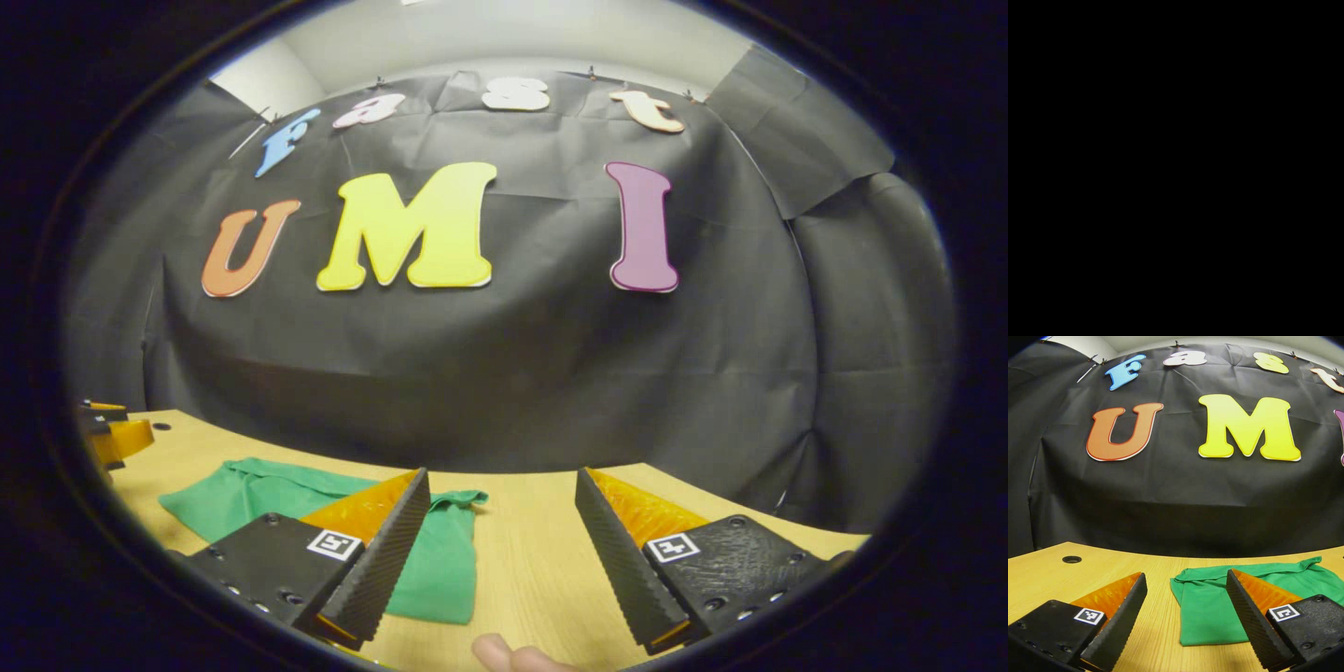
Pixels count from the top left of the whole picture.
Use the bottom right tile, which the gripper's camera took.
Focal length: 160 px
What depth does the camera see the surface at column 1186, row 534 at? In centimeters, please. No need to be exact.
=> 46 centimeters
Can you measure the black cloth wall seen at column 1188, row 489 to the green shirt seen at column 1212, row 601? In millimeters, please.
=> 340 millimeters
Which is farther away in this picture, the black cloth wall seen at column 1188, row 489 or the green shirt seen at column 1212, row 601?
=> the black cloth wall
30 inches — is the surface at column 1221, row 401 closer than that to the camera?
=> yes
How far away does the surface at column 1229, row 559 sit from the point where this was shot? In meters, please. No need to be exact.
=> 0.40 meters
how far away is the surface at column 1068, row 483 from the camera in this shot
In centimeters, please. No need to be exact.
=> 51 centimeters
